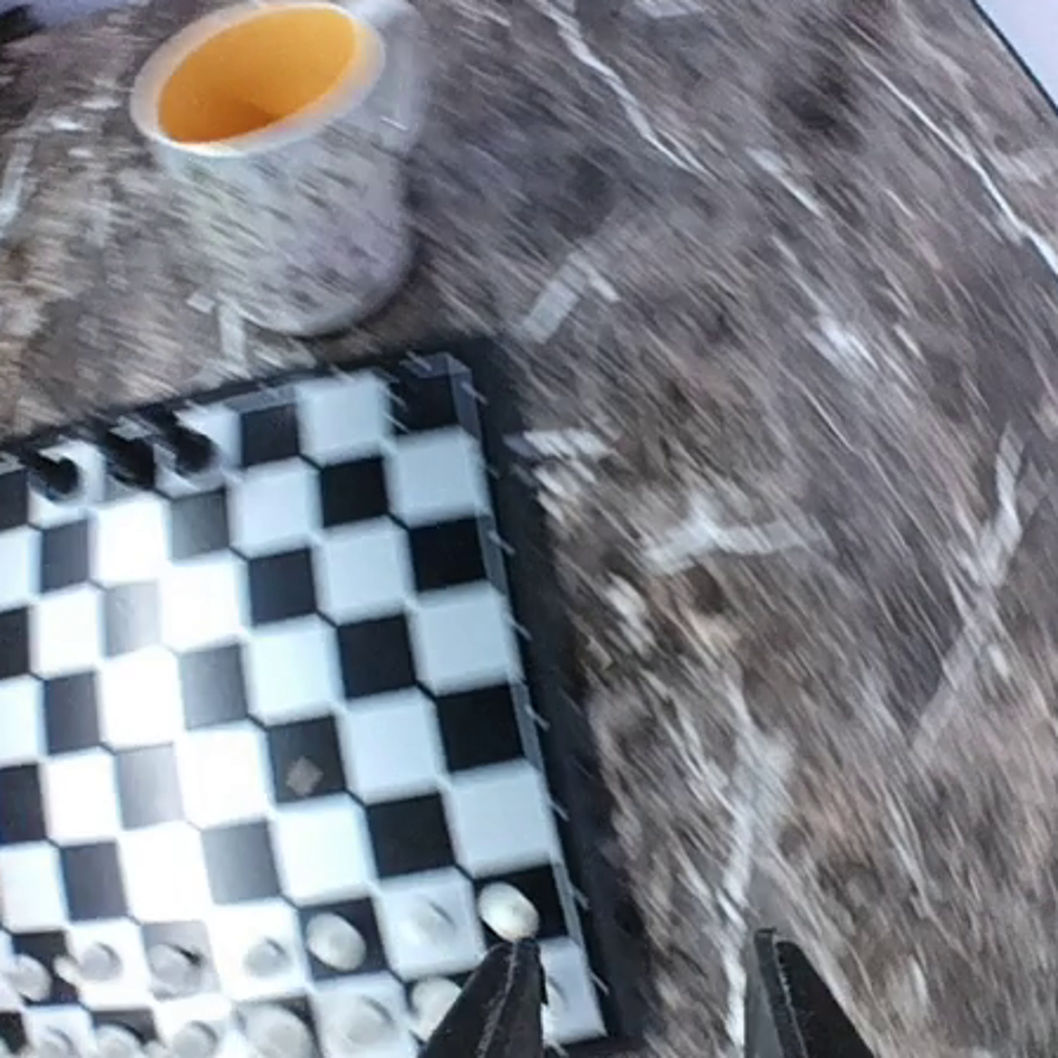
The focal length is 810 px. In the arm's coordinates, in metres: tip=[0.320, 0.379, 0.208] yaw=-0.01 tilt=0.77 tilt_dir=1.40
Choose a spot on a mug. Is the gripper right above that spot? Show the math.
Mug: pixel (303, 253)
Where the gripper would land: (566, 882)
Gap right in the picture ~ -0.107 m
Gap up in the picture ~ 0.218 m
Picture right, in the arm's axes = (cos(yaw), sin(yaw)) = (cos(-0.01), sin(-0.01)) = (1.000, -0.010)
Picture up, in the arm's axes = (-sin(yaw), cos(yaw)) = (0.010, 1.000)
Move = gap right * picture right + gap up * picture up = -0.107 * (1.000, -0.010) + 0.218 * (0.010, 1.000) = (-0.105, 0.219) m
Goal = tip + move = (0.320, 0.379) + (-0.105, 0.219) = (0.215, 0.598) m
Length of the move = sqrt((-0.105)**2 + 0.219**2) = 0.243 m
Lined up (within 0.02 m)? 0.243 >= 0.02, so no
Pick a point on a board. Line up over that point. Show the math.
Board: pixel (234, 690)
Where the gripper would land: (566, 882)
Gap right in the picture ~ -0.120 m
Gap up in the picture ~ 0.061 m
Picture right, in the arm's axes = (cos(yaw), sin(yaw)) = (cos(-0.01), sin(-0.01)) = (1.000, -0.010)
Picture up, in the arm's axes = (-sin(yaw), cos(yaw)) = (0.010, 1.000)
Move = gap right * picture right + gap up * picture up = -0.120 * (1.000, -0.010) + 0.061 * (0.010, 1.000) = (-0.119, 0.062) m
Goal = tip + move = (0.320, 0.379) + (-0.119, 0.062) = (0.201, 0.441) m
Length of the move = sqrt((-0.119)**2 + 0.062**2) = 0.134 m
Lined up to begin with (within 0.02 m)? 0.134 >= 0.02, so no
